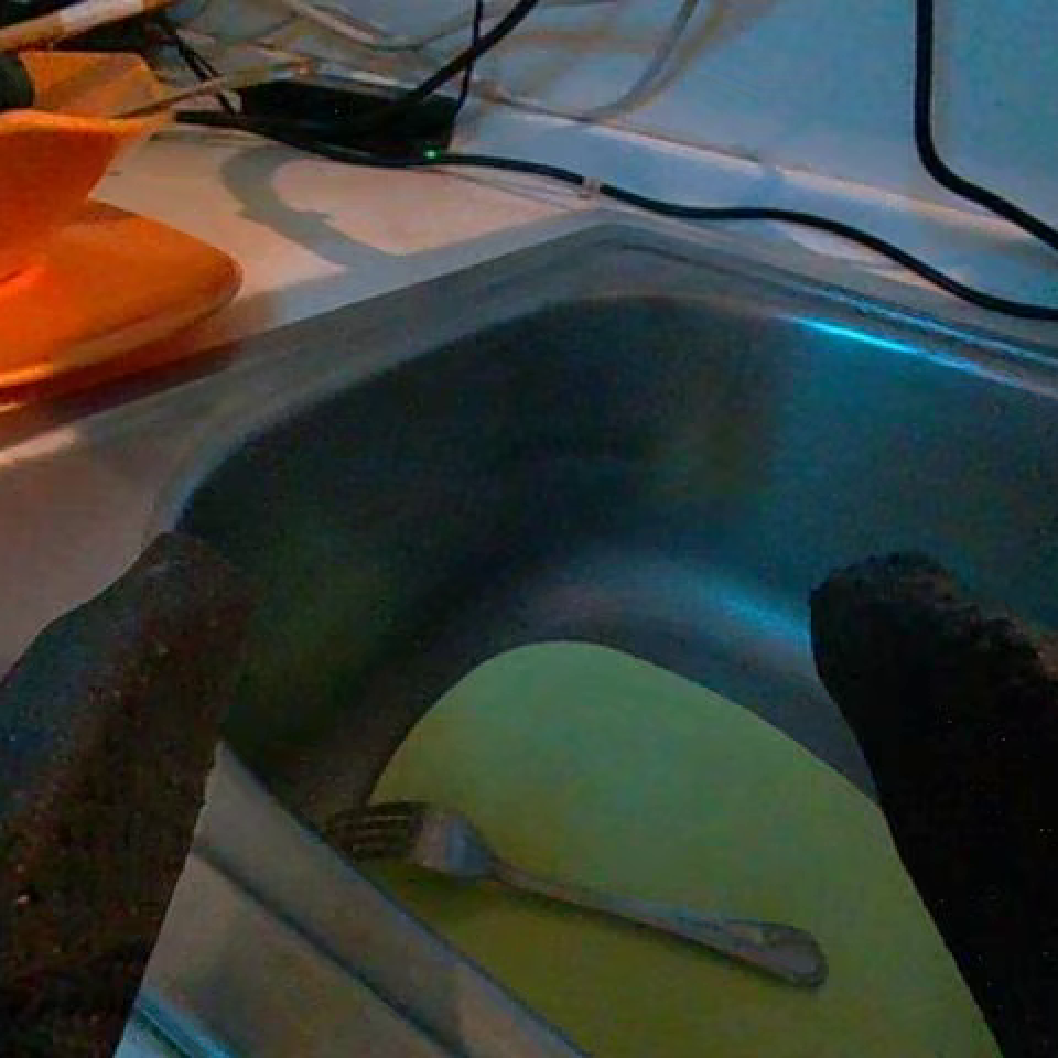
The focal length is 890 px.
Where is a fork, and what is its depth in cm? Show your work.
Position in the image: (565, 882)
Edge pixels: (343, 815), (824, 955)
Span in pixels = sqrt((824 - 343)**2 + (955 - 815)**2) = 501 px
Actual span ~ 17.1 cm
Distance = focal length * actual span / span in pixels = 890 * 17.1 / 501 = 30.4 cm
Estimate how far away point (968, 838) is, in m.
0.077
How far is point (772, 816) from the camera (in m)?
0.342
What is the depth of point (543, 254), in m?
0.417
